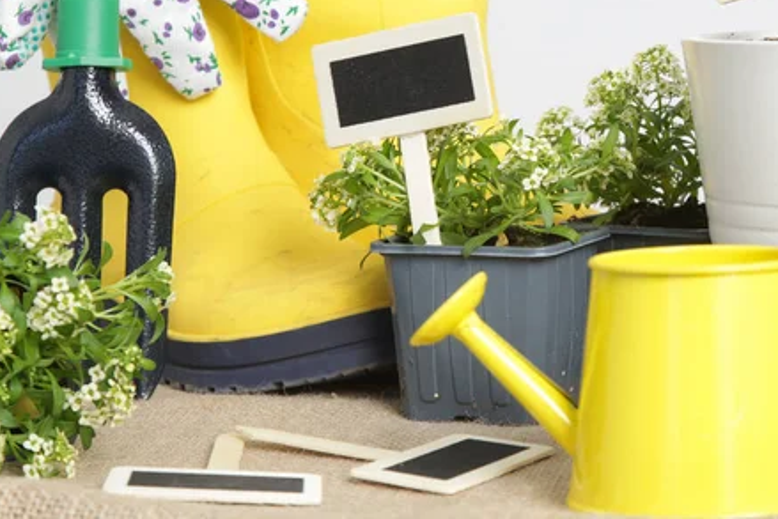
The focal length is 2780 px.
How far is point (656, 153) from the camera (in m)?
1.09
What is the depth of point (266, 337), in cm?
107.6
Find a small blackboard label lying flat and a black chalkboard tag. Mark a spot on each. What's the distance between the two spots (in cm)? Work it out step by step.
Small blackboard label lying flat: at (215, 486), depth ≈ 92.0 cm
Black chalkboard tag: at (420, 461), depth ≈ 95.2 cm
Gap across the image ≈ 6.7 cm
Depth gap = 95.2 - 92.0 = 3.2 cm
Straight-line distance = sqrt(gap across the image^2 + depth gap^2) = sqrt(6.7^2 + 3.2^2) = 7.4 cm
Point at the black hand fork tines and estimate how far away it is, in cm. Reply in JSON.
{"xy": [87, 170], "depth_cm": 106.8}
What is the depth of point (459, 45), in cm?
101.1
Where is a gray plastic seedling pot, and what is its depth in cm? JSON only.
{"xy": [507, 307], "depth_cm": 102.7}
